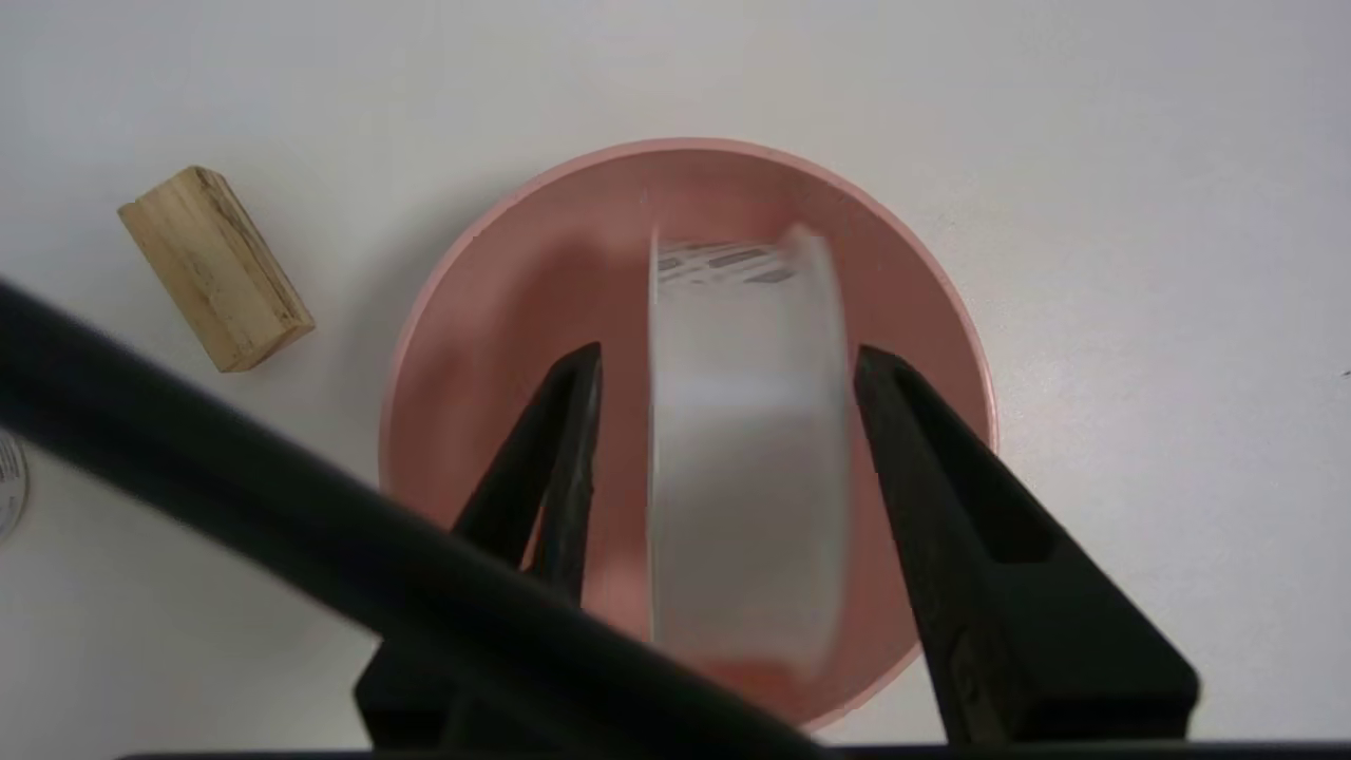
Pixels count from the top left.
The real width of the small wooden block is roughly 0.034 metres.
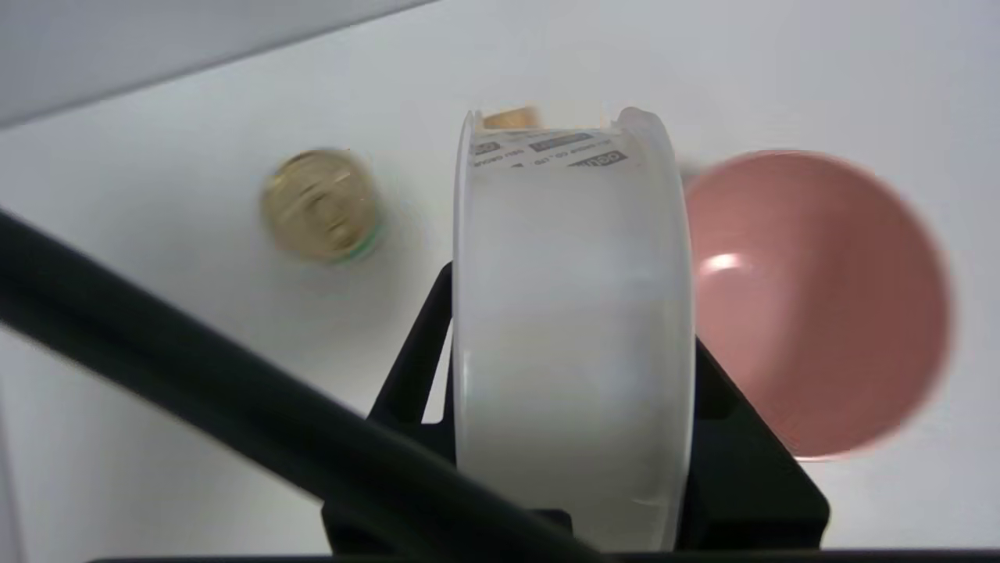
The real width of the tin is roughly 0.068 metres.
